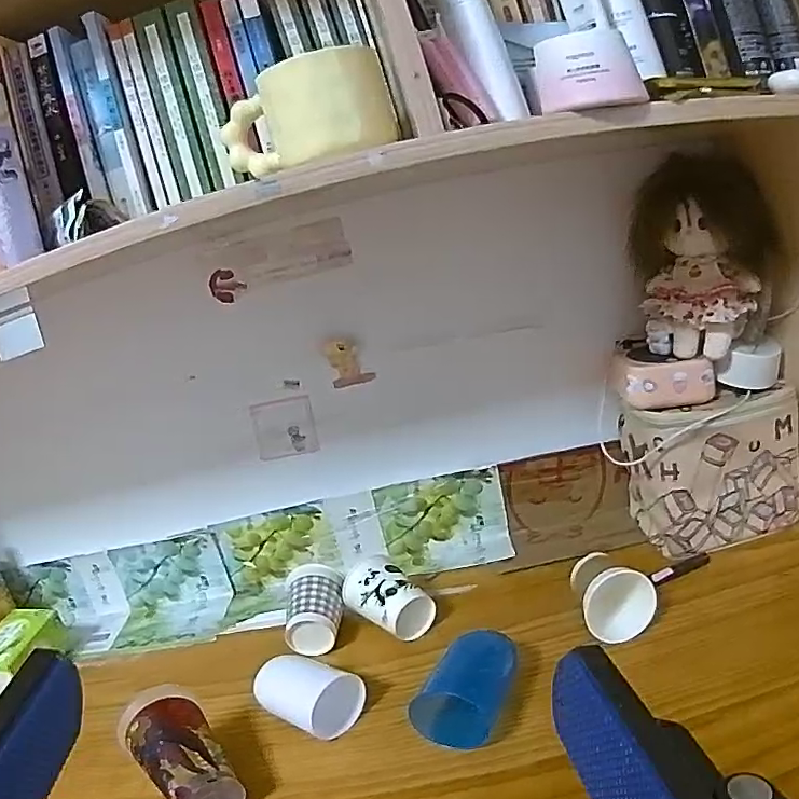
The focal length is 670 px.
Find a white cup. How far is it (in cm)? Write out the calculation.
Position in the image: (300, 691)
Opposite edges: (256, 675), (358, 715)
Apparent size = sqrt((358 - 256)**2 + (715 - 675)**2) = 110 px
Actual size ~ 9.9 cm
Distance = focal length * actual size / apparent size = 670 * 9.9 / 110 = 60.3 cm
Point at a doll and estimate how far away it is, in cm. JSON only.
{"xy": [701, 238], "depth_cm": 56.6}
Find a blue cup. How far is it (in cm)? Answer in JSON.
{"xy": [456, 711], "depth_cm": 48.8}
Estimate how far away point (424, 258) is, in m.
0.698
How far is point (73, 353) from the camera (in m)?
0.766
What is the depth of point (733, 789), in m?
0.074
